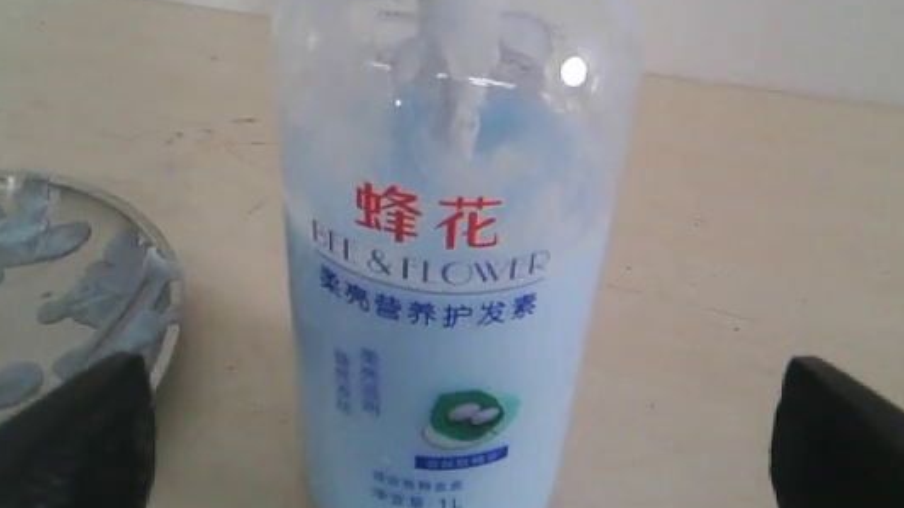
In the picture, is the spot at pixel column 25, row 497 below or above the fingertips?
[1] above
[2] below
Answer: [2] below
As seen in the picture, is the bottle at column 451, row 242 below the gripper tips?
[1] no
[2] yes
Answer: [1] no
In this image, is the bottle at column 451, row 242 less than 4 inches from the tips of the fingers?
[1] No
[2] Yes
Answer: [2] Yes
